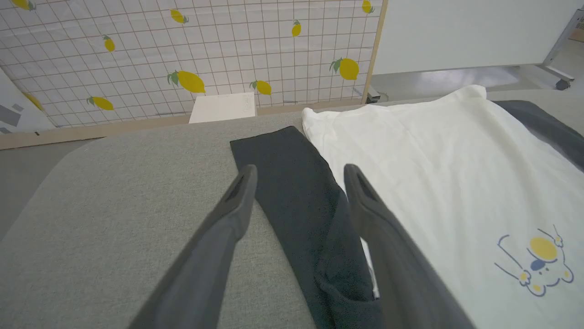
Q: I need to know which of the spot at pixel (125, 166) and the spot at pixel (188, 118) is farther from the camera.
A: The more distant is the spot at pixel (188, 118).
Q: The spot at pixel (350, 317): more than 100mm from the lens or not?
A: Yes
Q: Tell me which of the spot at pixel (513, 289) and the spot at pixel (127, 43) sits nearer to the lens.
A: It's the spot at pixel (513, 289).
